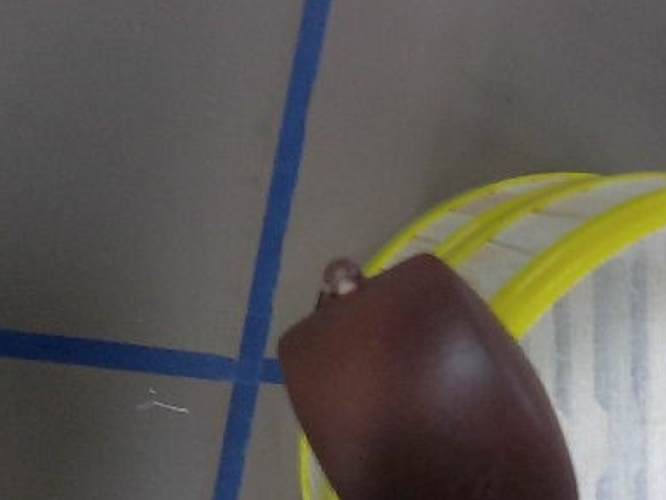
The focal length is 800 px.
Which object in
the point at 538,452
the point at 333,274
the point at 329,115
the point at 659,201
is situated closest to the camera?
the point at 538,452

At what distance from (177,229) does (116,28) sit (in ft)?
0.24

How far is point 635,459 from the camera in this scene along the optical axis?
25.5 cm

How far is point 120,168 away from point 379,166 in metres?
0.10

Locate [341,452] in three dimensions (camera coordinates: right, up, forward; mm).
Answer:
(1, -33, 132)

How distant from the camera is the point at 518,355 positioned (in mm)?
132

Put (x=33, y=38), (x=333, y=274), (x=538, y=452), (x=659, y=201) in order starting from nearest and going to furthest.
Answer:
(x=538, y=452) → (x=333, y=274) → (x=659, y=201) → (x=33, y=38)

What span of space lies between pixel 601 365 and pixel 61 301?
7.49 inches

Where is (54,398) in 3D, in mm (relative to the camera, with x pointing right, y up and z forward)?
(-101, -54, 301)

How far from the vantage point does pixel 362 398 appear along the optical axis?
5.14 inches

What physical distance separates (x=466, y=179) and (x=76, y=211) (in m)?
0.15

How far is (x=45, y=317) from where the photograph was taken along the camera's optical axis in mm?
297

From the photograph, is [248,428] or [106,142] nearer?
[106,142]

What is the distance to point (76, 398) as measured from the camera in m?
0.30

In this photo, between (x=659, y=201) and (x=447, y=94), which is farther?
(x=447, y=94)

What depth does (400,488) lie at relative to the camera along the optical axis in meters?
0.13

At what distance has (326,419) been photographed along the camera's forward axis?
0.441ft

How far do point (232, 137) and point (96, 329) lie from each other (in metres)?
0.09

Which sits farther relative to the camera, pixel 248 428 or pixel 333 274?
pixel 248 428

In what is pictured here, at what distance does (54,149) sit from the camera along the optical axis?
292 mm

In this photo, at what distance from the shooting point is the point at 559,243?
0.691 feet

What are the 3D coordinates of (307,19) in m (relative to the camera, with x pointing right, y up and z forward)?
(-0.009, 0.087, 0.305)

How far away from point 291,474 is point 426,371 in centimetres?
20.8
